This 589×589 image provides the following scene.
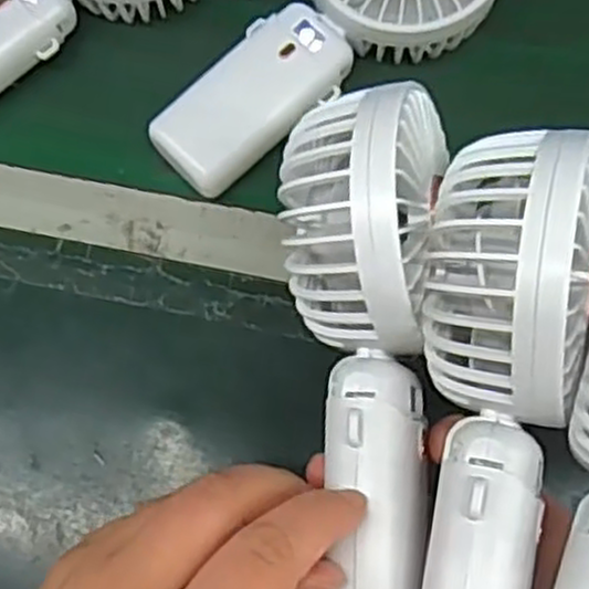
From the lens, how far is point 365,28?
1.237 ft

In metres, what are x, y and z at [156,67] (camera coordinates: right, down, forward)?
(-0.068, -0.110, 0.405)

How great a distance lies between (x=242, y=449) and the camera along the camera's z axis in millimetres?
346

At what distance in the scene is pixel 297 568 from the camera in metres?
0.222

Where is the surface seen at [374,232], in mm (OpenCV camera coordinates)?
(22, -18, 246)

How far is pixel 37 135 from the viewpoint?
39.2 centimetres

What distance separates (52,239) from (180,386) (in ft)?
0.293

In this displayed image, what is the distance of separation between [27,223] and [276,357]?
0.131m

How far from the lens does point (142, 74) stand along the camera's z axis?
0.404 metres

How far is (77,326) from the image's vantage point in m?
0.359

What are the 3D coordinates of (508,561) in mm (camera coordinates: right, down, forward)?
(59, 75, 237)

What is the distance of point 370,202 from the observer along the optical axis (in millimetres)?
246

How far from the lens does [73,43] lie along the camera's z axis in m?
0.406

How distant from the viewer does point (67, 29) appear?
392 millimetres
